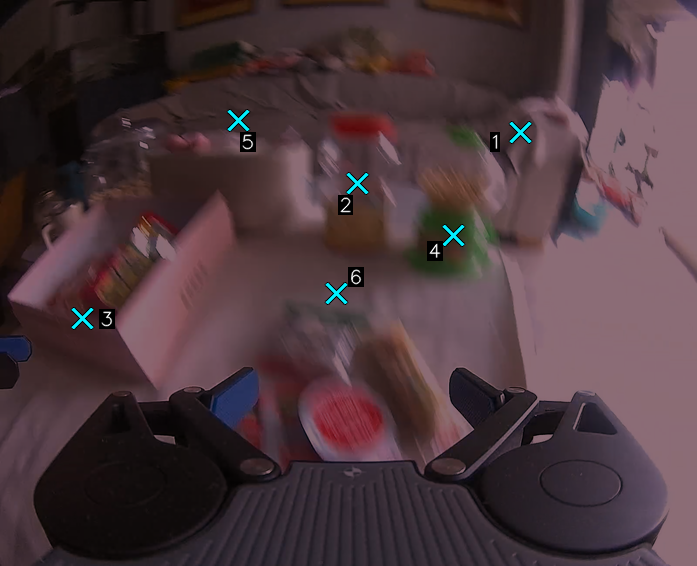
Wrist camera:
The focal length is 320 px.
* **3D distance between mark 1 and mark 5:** 1496 mm
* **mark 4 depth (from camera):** 318 mm
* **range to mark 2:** 325 mm
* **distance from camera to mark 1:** 1145 mm
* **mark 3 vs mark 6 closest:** mark 3
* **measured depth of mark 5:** 1603 mm
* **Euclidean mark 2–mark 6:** 117 mm
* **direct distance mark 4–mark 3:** 346 mm
